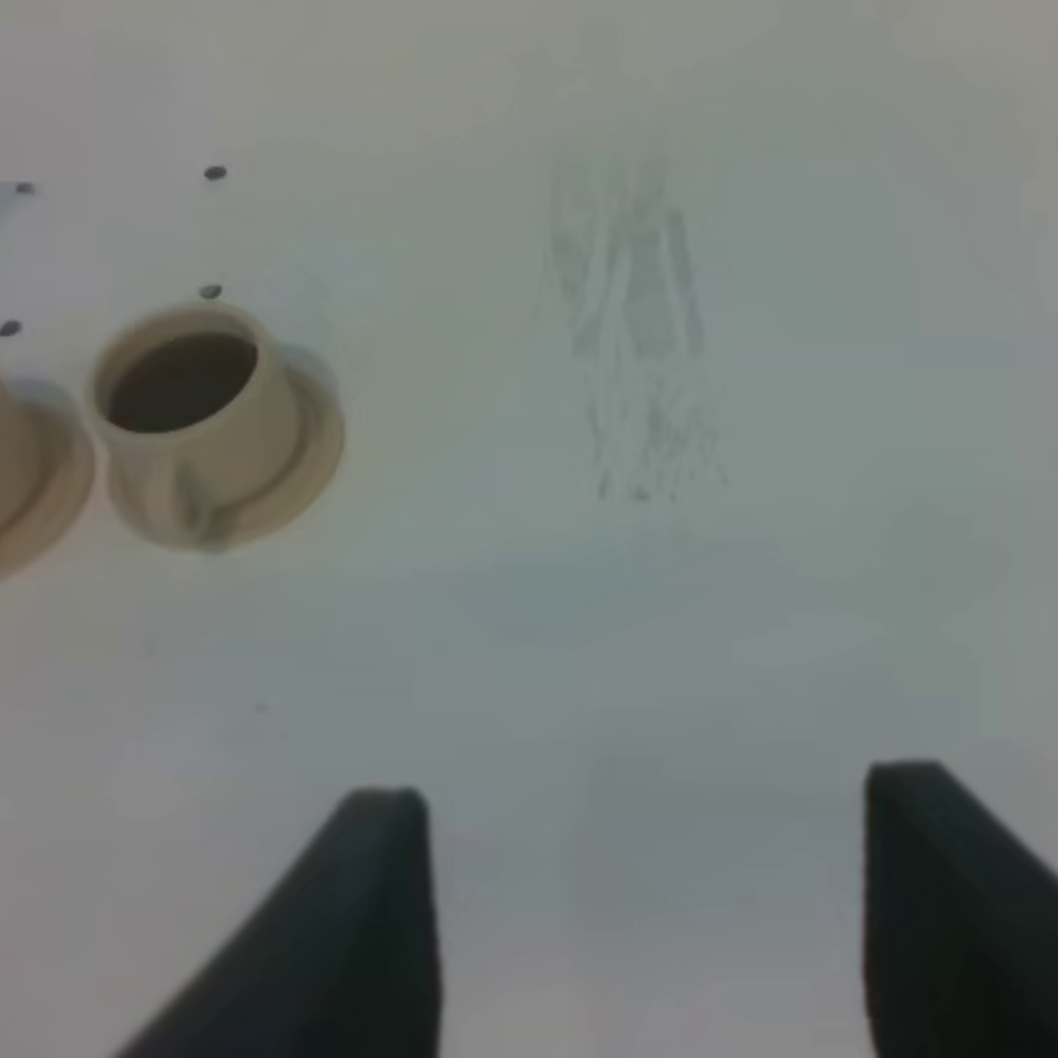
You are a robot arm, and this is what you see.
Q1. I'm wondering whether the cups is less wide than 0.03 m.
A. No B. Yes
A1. A. No

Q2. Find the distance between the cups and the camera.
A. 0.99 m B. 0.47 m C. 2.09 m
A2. B. 0.47 m

